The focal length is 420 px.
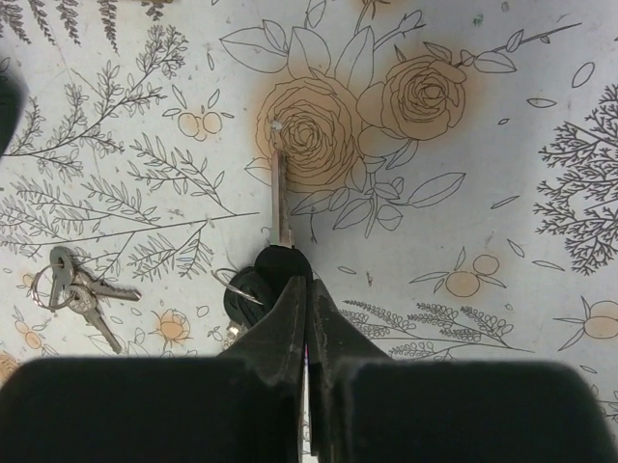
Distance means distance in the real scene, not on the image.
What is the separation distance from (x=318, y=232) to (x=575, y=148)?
0.09 meters

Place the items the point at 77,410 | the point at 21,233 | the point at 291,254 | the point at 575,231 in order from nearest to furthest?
the point at 77,410
the point at 575,231
the point at 291,254
the point at 21,233

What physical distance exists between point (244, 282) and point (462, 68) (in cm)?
10.9

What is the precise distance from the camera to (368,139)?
14.3 centimetres

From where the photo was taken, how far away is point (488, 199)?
13.8 centimetres

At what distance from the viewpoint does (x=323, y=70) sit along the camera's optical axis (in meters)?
0.14

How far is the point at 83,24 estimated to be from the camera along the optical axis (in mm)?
162

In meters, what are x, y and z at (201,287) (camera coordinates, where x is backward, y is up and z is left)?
(-0.189, -0.026, 0.049)

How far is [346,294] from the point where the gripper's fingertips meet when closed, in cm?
2.4

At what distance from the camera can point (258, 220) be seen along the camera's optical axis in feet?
0.55

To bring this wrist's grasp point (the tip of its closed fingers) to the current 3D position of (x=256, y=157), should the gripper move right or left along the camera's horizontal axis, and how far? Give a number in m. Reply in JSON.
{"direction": "left", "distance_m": 0.019}

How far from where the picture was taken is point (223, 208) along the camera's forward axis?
0.560 ft

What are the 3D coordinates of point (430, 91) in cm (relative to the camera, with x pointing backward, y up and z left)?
(-13.2, 4.5, -3.8)

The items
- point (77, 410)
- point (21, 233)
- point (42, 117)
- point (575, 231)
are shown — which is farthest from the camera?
point (21, 233)

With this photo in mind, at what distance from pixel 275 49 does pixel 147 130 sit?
0.06 metres

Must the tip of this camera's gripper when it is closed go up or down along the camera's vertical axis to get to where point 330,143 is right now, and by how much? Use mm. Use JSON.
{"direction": "up", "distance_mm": 51}

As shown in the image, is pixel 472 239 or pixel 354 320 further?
pixel 354 320

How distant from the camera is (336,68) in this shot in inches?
5.46

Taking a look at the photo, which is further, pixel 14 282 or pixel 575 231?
pixel 14 282

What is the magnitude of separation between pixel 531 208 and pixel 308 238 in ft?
0.26

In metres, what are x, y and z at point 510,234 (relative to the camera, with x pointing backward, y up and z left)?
(-0.140, -0.001, -0.068)

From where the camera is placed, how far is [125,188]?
0.599ft

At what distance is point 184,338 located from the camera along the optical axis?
203mm

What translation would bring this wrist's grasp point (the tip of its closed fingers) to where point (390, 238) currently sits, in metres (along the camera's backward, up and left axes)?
(-0.004, 0.017, -0.030)

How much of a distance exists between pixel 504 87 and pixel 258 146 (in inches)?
3.34

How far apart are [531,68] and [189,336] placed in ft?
0.58

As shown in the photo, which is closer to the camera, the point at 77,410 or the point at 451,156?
the point at 77,410
